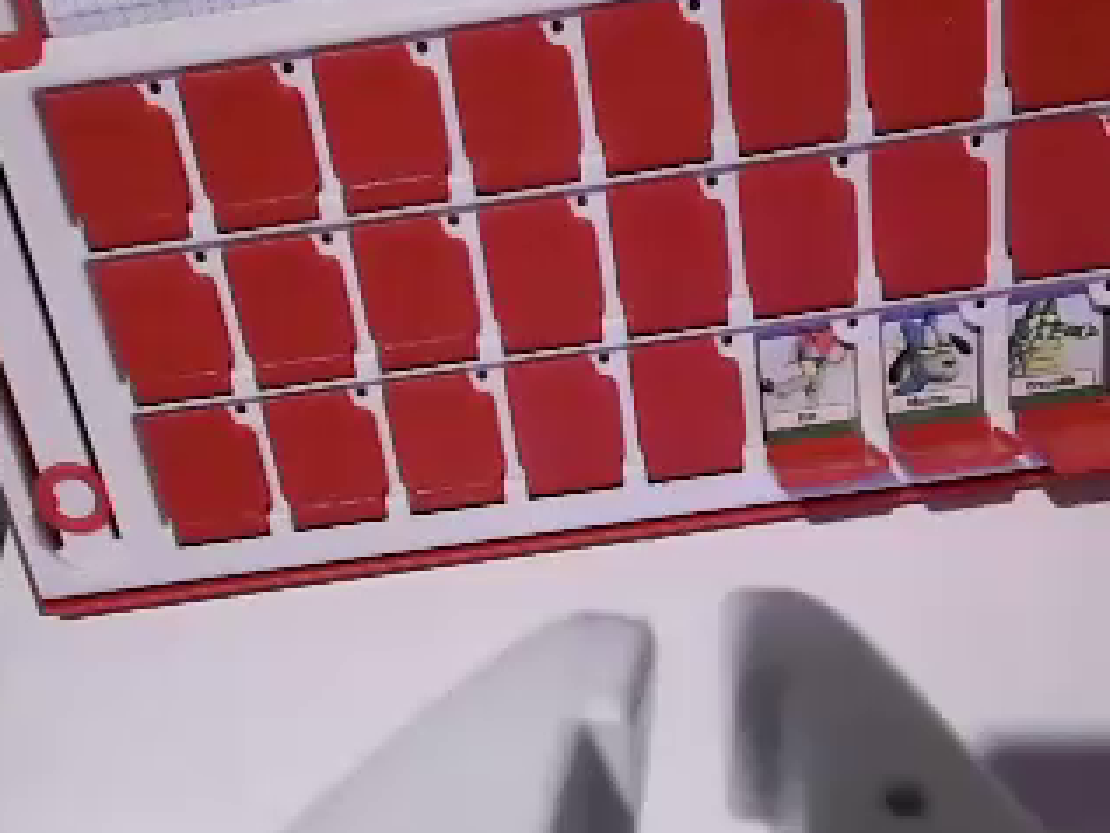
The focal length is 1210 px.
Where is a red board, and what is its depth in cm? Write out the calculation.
Position in the image: (162, 302)
Edges: (146, 257), (185, 395)
Size in the image = sqrt((185 - 146)^2 + (395 - 257)^2) = 143 px
Real size: about 3.4 cm
Depth = focal length * real size / size in the image = 1210 * 3.4 / 143 = 28.8 cm
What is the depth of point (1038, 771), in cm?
29.3
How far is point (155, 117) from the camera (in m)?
0.278
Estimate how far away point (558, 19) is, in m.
0.272
